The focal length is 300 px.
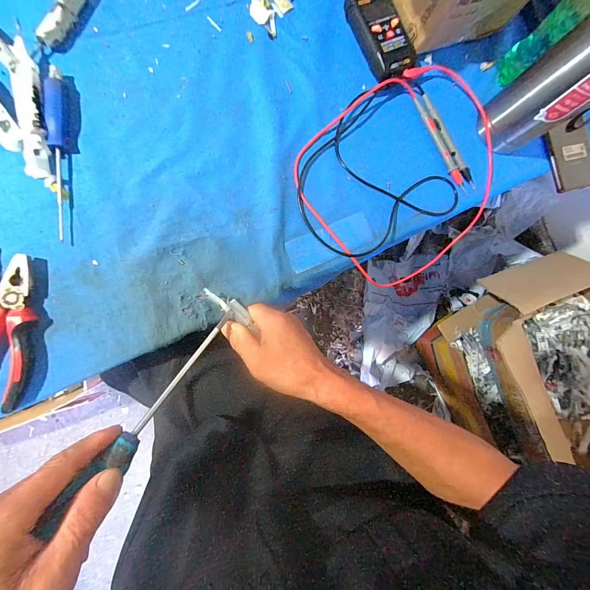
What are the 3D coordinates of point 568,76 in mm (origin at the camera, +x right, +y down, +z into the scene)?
(290, -232, 315)

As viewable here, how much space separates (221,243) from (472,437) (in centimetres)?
34.1

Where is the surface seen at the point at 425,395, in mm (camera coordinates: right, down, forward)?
(456, 353, 1040)

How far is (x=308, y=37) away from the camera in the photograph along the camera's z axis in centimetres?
38.6

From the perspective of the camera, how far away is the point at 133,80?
1.151 feet

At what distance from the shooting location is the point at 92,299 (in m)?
0.332

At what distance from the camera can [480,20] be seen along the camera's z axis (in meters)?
0.386

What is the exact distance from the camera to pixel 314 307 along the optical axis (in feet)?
3.347

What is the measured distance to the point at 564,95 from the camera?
1.055 ft

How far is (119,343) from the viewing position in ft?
1.098

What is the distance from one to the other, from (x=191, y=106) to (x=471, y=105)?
377 mm

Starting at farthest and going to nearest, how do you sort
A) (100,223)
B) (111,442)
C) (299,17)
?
(299,17) → (100,223) → (111,442)

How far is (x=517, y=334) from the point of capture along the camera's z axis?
61.6 centimetres

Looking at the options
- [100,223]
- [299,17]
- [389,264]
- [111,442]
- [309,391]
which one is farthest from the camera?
[389,264]

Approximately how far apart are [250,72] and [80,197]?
25.5cm

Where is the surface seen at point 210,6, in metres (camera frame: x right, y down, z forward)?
(-0.105, -0.359, 0.369)

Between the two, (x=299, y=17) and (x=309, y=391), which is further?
(x=299, y=17)

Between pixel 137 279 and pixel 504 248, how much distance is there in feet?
3.168

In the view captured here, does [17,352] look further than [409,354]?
No

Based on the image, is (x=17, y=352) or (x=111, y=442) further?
(x=17, y=352)

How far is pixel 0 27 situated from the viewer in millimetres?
335

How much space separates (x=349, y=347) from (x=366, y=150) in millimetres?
719

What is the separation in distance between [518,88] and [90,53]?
51.3 centimetres
